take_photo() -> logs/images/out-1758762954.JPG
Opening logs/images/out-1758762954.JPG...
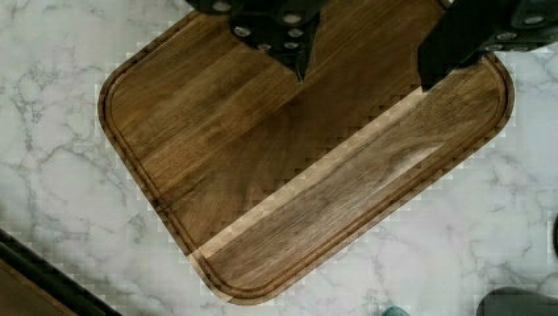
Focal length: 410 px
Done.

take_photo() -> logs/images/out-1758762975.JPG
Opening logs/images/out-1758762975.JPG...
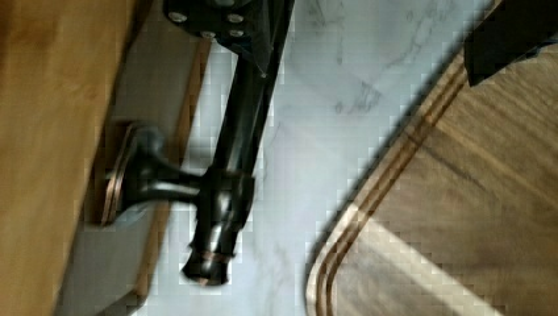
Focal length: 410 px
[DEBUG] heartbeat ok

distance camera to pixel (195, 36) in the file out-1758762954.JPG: 47 cm
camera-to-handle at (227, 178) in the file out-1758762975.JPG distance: 20 cm
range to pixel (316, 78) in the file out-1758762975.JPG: 28 cm
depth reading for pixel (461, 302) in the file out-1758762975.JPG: 26 cm
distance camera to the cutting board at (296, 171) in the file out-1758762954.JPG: 44 cm
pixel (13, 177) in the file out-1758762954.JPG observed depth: 47 cm
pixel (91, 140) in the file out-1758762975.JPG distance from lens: 15 cm
